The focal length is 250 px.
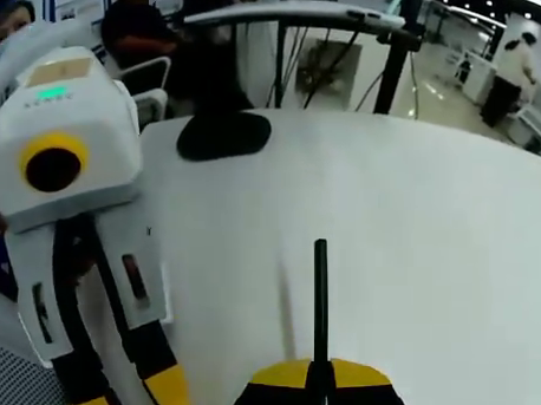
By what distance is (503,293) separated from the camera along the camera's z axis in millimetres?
142

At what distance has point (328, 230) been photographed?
0.628ft

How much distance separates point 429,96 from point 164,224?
11.133 feet

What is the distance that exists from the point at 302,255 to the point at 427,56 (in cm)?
532.6

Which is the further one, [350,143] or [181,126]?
[181,126]

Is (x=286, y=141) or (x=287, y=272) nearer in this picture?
(x=287, y=272)

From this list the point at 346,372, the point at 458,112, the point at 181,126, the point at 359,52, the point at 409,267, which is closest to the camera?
the point at 346,372

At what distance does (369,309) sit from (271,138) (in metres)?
0.204

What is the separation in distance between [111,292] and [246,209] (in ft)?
0.428

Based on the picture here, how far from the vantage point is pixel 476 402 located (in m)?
0.086

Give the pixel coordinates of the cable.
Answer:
(320, 300)

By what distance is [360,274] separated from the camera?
0.165 m

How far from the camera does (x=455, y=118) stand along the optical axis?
2.160 metres

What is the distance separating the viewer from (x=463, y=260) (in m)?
0.168

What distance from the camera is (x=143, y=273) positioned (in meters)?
0.104

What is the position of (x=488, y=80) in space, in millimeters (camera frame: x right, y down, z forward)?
(2904, -1933, 2215)

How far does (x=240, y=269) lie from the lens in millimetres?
170

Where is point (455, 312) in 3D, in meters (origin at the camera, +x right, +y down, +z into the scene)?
(0.139, 0.080, 0.138)
